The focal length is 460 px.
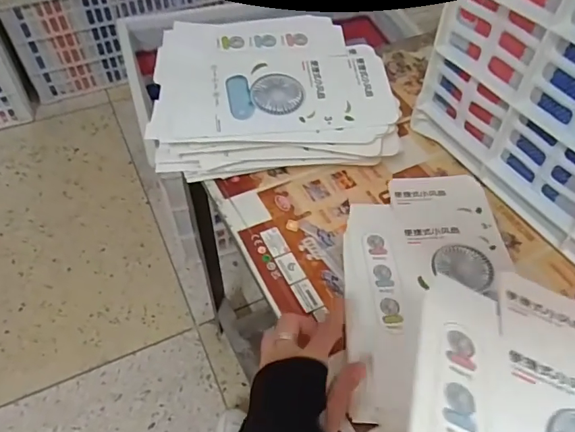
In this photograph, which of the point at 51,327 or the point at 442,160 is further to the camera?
the point at 51,327

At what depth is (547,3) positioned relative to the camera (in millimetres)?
430

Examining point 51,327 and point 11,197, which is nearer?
point 51,327

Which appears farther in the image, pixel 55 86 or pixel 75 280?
pixel 55 86

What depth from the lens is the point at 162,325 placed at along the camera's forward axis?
1.230 m

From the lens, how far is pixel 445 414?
0.253m

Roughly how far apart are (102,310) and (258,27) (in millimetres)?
935

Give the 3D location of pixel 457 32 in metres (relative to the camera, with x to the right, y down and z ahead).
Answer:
(0.196, -0.211, 0.534)

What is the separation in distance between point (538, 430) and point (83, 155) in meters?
1.618

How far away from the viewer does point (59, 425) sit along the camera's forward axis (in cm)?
106.1

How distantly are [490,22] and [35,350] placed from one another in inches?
47.88

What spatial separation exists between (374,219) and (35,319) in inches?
41.84

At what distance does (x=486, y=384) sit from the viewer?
10.97 inches

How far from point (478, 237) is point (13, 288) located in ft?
4.080

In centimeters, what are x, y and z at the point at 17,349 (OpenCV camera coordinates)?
(-68.0, 33.6, 117.0)

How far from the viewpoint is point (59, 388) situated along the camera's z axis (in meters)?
1.118

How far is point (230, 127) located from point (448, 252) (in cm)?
27.9

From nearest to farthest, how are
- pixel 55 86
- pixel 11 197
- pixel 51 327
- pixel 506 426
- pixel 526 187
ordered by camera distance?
pixel 506 426, pixel 526 187, pixel 51 327, pixel 11 197, pixel 55 86

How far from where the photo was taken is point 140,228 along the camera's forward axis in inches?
55.61

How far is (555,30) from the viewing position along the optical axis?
1.395 ft

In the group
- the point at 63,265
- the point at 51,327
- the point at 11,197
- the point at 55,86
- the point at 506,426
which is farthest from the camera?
the point at 55,86

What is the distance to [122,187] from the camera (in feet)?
4.955

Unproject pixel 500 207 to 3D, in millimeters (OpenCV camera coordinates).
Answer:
(258, -10, 562)
